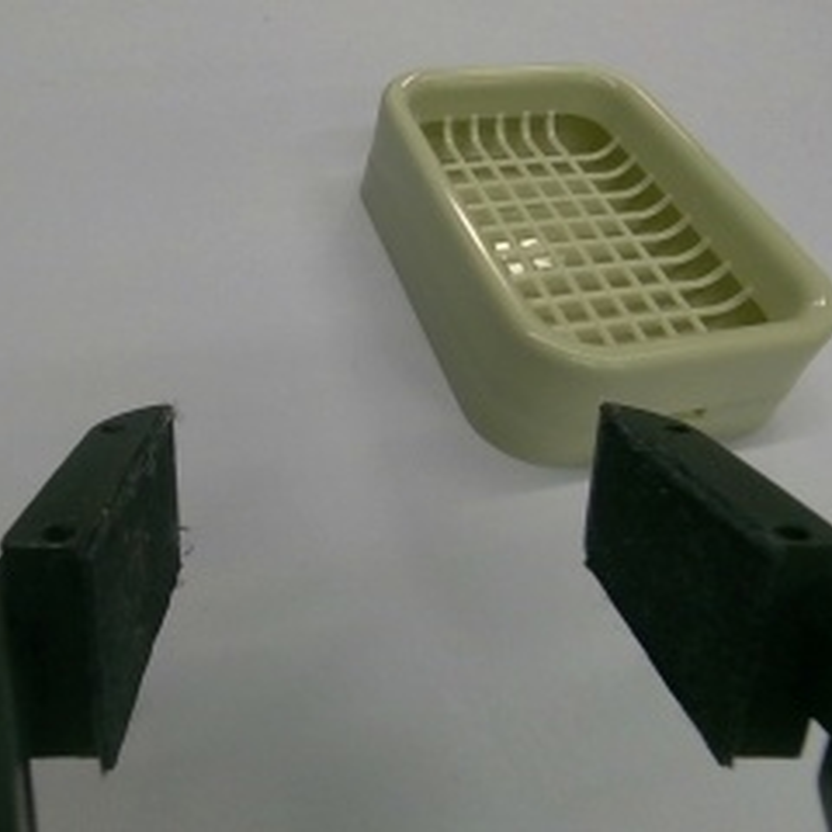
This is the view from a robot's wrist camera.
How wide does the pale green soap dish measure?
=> Approximately 128 mm
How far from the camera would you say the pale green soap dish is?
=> Approximately 194 mm
